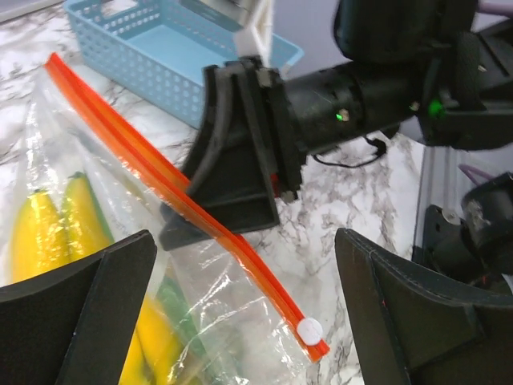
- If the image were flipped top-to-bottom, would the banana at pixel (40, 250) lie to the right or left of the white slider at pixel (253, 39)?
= left
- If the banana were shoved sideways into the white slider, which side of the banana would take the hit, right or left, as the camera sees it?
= right
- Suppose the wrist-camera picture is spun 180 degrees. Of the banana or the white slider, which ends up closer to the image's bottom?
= the white slider
